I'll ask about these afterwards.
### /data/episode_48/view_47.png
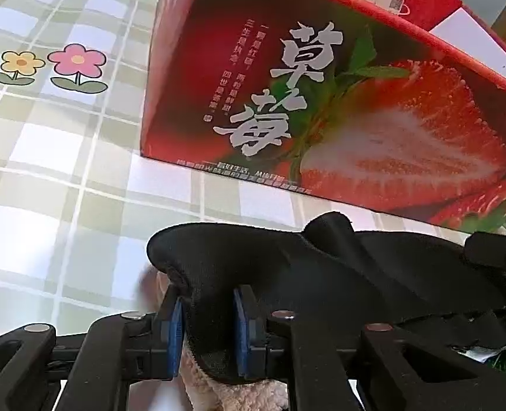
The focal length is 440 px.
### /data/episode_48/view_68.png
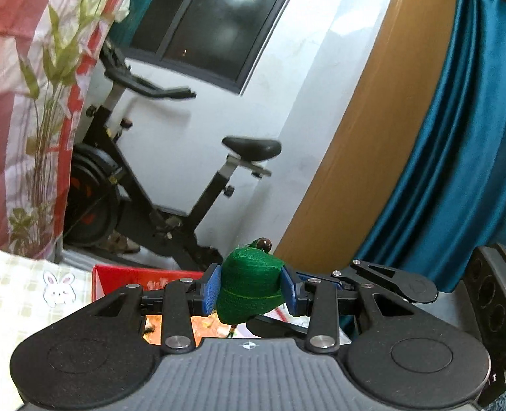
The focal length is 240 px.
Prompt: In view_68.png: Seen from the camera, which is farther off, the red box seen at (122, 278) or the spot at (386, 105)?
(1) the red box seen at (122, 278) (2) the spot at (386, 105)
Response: (2)

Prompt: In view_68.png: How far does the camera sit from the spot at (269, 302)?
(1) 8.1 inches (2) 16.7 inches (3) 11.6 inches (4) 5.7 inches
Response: (4)

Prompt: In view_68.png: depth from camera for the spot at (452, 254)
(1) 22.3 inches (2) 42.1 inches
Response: (1)

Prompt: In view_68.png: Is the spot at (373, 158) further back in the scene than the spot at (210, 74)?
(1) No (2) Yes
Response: (1)

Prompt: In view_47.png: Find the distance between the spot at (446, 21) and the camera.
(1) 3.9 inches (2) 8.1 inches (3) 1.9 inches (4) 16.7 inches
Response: (4)

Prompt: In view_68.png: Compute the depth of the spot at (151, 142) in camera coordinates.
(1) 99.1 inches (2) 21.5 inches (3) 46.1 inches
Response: (3)

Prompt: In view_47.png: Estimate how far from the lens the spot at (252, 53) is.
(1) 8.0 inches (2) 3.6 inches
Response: (1)

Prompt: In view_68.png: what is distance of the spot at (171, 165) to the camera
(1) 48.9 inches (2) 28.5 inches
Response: (1)

